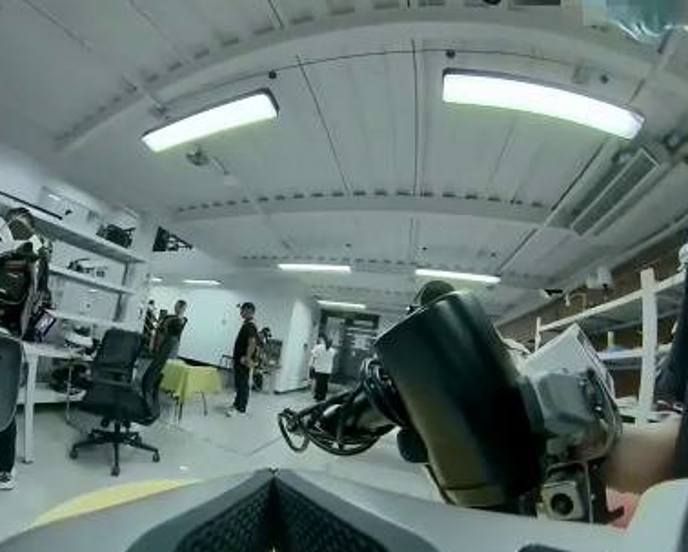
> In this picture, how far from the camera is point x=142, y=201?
~338.8 cm.
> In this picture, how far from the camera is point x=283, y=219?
~409.7 cm.
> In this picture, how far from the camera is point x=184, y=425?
~244.9 cm.
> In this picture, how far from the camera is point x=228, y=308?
~557.9 cm.
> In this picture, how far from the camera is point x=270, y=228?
~424.1 cm.
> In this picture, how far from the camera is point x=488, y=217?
~303.1 cm.
